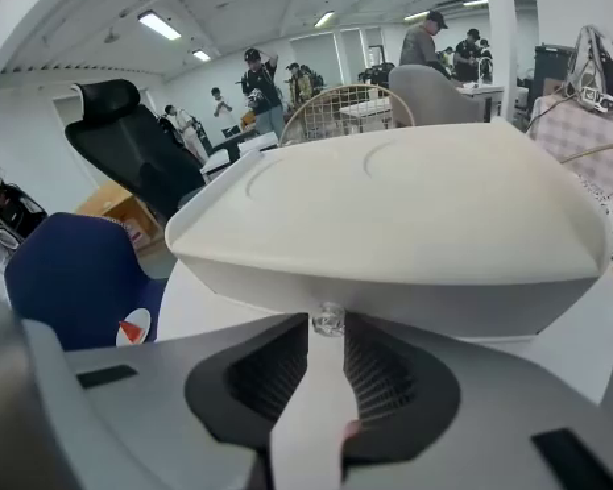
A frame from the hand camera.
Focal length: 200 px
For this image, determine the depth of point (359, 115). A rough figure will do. approx. 1284 mm
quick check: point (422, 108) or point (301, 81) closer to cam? point (422, 108)
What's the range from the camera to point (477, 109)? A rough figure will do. approx. 515 mm
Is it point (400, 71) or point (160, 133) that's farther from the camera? point (160, 133)
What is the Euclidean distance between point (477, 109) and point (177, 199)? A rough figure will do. approx. 1281 mm
